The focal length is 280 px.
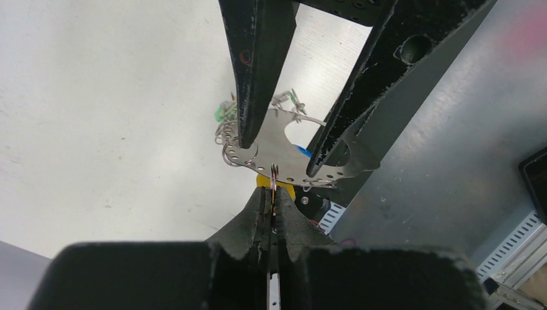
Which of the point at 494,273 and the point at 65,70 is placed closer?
the point at 65,70

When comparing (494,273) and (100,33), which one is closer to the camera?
(100,33)

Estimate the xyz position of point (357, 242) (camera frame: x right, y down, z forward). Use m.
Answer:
(0.156, 0.166, 0.547)

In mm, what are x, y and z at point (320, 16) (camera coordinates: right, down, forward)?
(62, -204, 403)

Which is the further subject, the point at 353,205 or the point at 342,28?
the point at 353,205

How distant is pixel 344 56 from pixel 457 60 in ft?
0.593

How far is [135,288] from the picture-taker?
0.100 ft

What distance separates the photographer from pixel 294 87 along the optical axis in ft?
1.434

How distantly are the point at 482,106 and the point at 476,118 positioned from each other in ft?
0.067

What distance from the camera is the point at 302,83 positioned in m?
0.436

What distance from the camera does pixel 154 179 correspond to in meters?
0.480

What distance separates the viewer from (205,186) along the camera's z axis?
1.604 feet

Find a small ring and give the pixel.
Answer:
(273,176)

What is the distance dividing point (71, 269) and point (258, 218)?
0.067m

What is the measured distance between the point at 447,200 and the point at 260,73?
53.7 centimetres

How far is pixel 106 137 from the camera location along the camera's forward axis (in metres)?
0.451

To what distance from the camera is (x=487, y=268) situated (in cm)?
59.0

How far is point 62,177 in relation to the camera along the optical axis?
1.546ft
